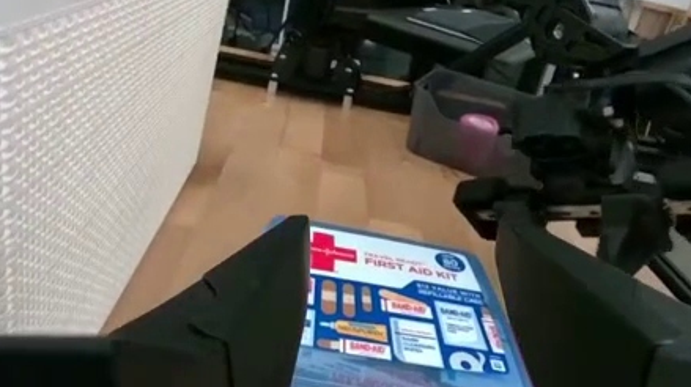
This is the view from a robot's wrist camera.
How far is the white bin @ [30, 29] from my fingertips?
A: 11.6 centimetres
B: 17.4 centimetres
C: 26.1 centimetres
A
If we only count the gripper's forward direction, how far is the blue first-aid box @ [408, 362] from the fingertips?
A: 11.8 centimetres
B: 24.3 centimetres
A
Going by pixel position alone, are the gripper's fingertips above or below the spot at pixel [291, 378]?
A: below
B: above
B
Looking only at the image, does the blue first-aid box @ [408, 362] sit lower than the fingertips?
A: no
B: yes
B
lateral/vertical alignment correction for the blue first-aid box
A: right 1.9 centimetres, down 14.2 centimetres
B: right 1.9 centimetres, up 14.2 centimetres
A
